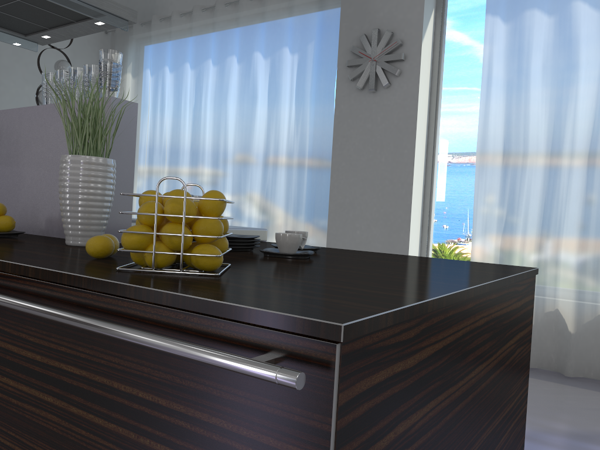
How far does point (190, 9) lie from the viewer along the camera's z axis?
18.6ft

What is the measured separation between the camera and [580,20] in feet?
11.6

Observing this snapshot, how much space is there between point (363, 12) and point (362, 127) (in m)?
0.96

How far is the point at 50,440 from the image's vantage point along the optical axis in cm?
89

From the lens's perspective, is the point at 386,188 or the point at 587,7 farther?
the point at 386,188

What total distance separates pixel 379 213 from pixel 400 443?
350 cm

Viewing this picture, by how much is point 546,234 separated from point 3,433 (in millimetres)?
3468

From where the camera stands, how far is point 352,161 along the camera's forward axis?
4352 millimetres

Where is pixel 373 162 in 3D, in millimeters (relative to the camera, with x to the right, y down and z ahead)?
(600, -514, 4243)

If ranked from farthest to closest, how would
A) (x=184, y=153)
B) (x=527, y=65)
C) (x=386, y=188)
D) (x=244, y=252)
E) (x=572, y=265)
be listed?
(x=184, y=153) > (x=386, y=188) > (x=527, y=65) > (x=572, y=265) > (x=244, y=252)

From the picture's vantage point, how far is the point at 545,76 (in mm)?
3587

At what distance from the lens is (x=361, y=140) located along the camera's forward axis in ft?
14.1

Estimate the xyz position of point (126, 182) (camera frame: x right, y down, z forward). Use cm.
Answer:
(-55, -13, 163)

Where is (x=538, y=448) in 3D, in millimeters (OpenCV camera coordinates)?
(1066, 998, 2321)

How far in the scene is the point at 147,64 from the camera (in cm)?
597

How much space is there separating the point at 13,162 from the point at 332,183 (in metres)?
2.90

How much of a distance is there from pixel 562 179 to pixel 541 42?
969mm

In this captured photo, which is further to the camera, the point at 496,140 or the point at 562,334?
the point at 496,140

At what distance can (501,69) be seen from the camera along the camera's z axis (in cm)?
375

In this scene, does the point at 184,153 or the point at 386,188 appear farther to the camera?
the point at 184,153

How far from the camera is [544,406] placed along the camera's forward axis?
9.46ft

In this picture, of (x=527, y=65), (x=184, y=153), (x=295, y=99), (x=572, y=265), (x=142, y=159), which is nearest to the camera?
(x=572, y=265)

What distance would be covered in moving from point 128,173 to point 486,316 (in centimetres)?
113
